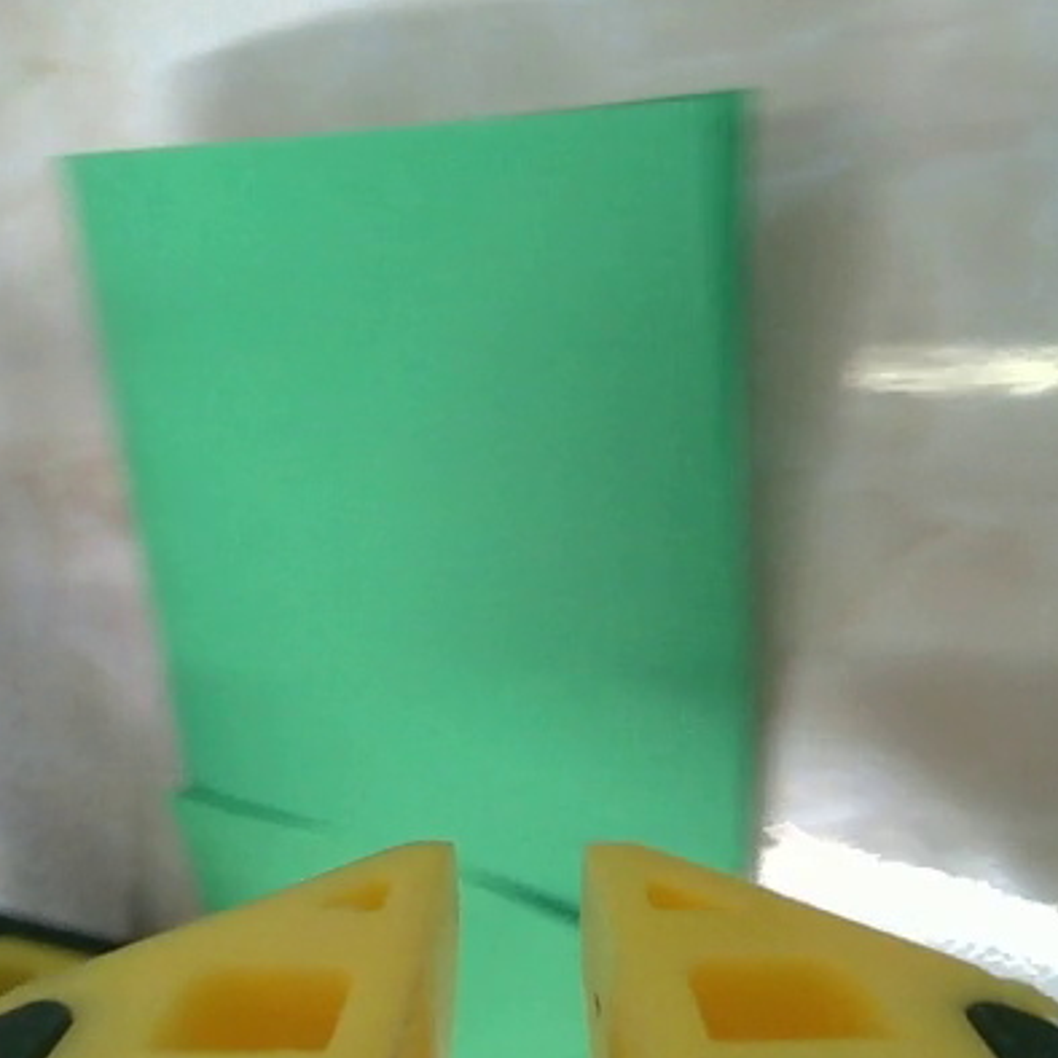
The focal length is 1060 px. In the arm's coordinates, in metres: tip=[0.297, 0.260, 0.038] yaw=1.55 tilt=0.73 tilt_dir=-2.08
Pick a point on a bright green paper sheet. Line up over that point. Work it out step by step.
Bright green paper sheet: at (428, 361)
Spot straight below the gripper: (693, 779)
Gap right in the image ~ -0.033 m
Gap up in the image ~ 0.046 m
Image right, in the arm's axes = (cos(yaw), sin(yaw)) = (cos(1.55), sin(1.55)) = (0.021, 1.000)
Image up, in the arm's axes = (-sin(yaw), cos(yaw)) = (-1.000, 0.021)
Move = gap right * image right + gap up * image up = -0.033 * (0.021, 1.000) + 0.046 * (-1.000, 0.021) = (-0.047, -0.032) m
New position = tip + move = (0.297, 0.260) + (-0.047, -0.032) = (0.250, 0.228) m
Distance to move = sqrt((-0.047)**2 + (-0.032)**2) = 0.057 m
Already lined up (within 0.02 m)? 0.057 >= 0.02, so no
